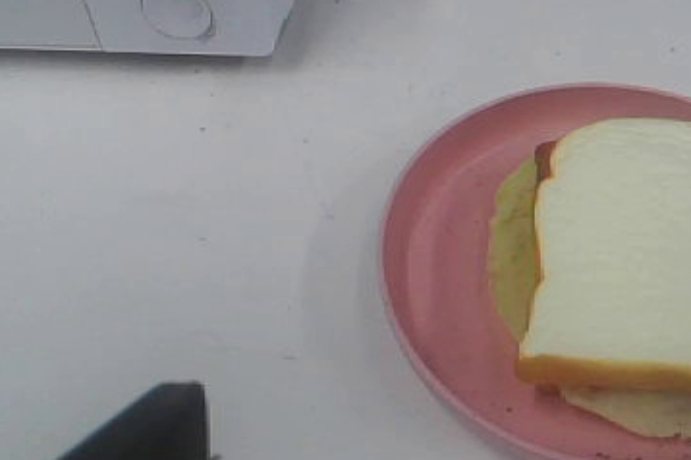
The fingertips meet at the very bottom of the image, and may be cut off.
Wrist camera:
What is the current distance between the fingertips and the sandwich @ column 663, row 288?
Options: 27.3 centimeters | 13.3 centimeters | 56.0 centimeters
27.3 centimeters
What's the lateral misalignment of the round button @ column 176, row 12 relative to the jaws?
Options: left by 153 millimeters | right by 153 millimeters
left by 153 millimeters
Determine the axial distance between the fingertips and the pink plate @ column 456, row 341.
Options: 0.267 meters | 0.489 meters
0.267 meters
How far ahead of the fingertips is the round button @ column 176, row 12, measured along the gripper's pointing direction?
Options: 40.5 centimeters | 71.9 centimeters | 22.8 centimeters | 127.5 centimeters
40.5 centimeters
